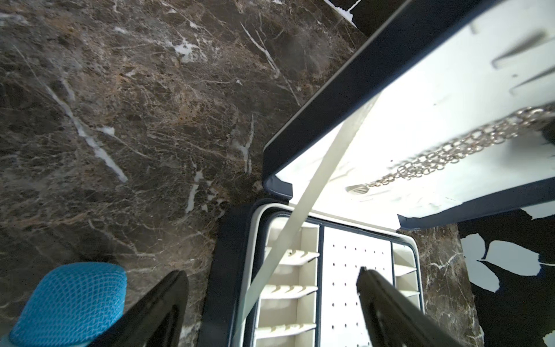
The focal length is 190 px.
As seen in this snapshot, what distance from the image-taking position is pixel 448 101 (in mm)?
103

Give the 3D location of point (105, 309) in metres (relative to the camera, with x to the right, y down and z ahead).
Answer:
(-0.094, 0.074, 0.109)

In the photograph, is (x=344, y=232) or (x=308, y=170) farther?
(x=344, y=232)

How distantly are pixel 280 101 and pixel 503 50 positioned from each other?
0.212m

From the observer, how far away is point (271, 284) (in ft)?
0.444

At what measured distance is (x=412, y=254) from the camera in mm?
241

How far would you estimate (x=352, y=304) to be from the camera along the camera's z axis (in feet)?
0.556

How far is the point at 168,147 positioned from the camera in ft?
0.594

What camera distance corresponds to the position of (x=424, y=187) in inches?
7.09

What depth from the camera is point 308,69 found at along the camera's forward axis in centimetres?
31.7

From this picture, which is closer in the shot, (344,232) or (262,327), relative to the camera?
(262,327)

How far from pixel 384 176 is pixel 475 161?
66mm

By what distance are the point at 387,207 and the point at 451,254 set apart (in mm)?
424

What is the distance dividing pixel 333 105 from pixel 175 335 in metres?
0.119

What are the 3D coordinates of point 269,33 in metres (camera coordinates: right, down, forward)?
(-0.004, -0.186, 0.287)

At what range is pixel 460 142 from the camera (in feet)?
0.423

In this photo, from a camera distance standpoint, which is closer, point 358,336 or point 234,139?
point 358,336

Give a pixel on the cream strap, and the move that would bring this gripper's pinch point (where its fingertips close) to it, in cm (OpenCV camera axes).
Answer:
(315, 186), offset (2.0, -4.2, -0.3)
